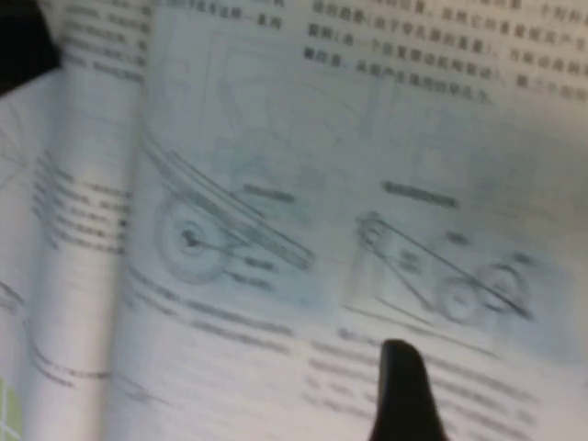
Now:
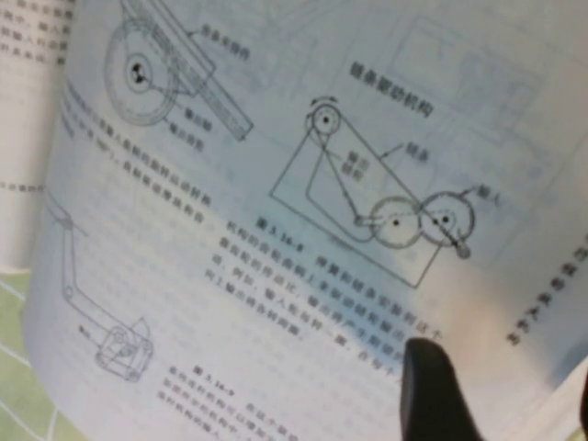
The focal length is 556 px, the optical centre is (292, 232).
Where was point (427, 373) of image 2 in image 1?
on the gripper
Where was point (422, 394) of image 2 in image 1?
on the gripper
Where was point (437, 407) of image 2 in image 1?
on the gripper
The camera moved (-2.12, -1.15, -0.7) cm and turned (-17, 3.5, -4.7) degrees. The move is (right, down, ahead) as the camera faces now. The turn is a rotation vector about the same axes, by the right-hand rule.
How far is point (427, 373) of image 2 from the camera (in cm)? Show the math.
In image 1: it moves with the camera, so can't triangulate
Estimated depth ≈ 9.9 cm
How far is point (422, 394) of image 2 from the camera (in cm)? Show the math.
In image 1: it moves with the camera, so can't triangulate
Estimated depth ≈ 9.3 cm
